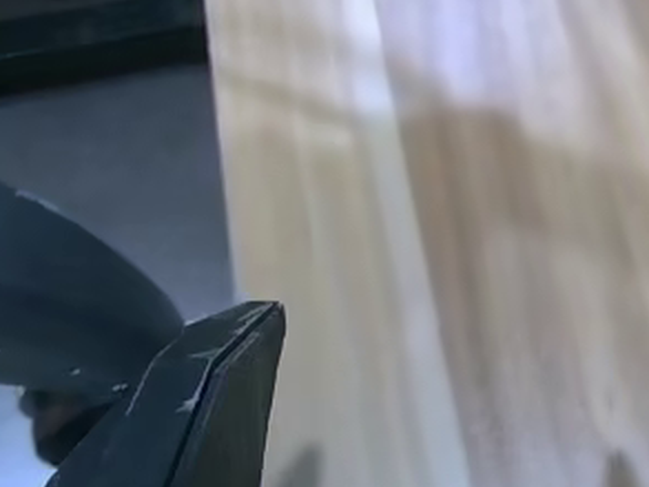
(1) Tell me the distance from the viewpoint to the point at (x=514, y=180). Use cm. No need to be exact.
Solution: 25 cm.
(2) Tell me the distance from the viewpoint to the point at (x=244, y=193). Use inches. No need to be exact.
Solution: 10 in, roughly.
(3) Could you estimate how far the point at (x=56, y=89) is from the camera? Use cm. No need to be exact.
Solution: The point at (x=56, y=89) sits about 104 cm away.
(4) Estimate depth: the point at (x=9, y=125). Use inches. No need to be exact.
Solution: 41 in or so.
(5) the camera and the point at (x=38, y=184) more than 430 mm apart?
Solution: yes
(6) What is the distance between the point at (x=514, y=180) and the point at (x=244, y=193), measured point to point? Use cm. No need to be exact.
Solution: It's about 8 cm.
